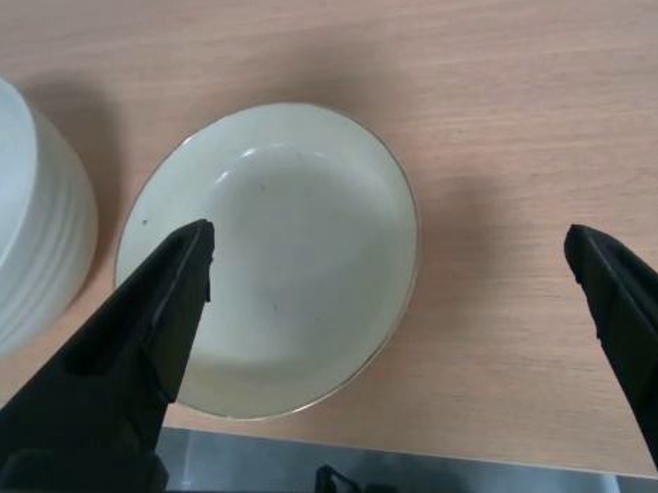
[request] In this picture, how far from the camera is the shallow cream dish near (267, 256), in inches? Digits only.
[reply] 9.8
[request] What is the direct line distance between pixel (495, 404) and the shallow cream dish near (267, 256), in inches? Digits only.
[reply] 5.2
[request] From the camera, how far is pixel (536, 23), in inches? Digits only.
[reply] 10.1
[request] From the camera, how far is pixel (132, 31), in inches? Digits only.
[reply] 14.6
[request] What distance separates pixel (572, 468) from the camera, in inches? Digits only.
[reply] 6.9
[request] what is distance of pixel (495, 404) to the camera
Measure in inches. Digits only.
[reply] 7.5
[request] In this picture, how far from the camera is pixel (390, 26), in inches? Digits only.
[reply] 11.4
